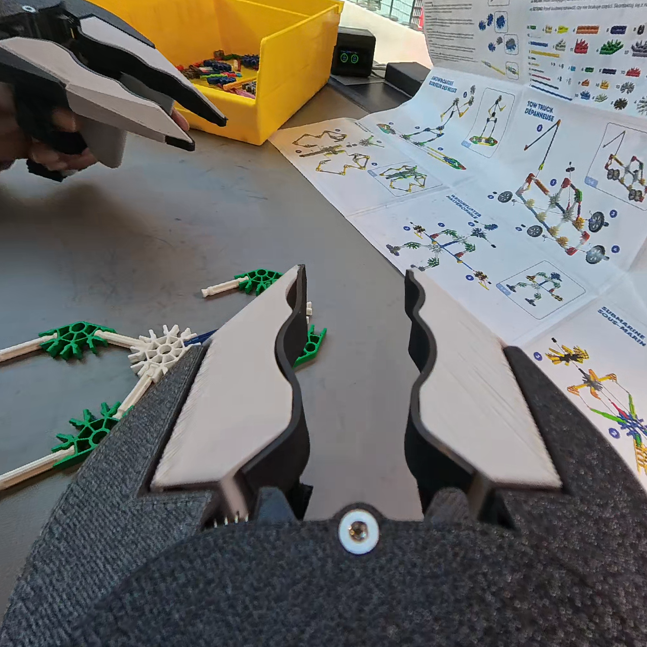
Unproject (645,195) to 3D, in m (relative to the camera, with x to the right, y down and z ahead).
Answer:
(0.257, -0.103, 0.249)

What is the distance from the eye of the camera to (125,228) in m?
0.292

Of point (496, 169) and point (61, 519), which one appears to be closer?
point (61, 519)

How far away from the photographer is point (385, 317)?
0.823 ft

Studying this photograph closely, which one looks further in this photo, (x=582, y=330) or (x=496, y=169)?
(x=496, y=169)

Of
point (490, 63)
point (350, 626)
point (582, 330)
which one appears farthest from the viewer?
point (490, 63)

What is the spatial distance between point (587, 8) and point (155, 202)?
0.383 m

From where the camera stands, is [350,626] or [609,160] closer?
[350,626]

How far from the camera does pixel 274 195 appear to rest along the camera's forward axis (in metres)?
0.338

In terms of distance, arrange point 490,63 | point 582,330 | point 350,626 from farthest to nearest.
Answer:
point 490,63 → point 582,330 → point 350,626

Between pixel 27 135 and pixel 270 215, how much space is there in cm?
17.3

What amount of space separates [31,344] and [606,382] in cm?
36.0

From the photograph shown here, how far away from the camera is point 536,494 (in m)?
0.059

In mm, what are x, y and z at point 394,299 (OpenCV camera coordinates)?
(56, -20, 263)

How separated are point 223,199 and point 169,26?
33.3 cm

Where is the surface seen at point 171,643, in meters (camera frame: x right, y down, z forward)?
(-0.018, 0.038, 0.045)

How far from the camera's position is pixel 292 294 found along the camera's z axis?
12.0 cm

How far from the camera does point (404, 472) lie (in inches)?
7.26

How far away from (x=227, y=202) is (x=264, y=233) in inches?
2.19

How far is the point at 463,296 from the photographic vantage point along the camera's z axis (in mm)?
269

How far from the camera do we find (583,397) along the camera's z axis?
21.7cm

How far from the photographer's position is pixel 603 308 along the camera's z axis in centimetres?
26.9

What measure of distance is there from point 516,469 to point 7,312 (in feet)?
0.939
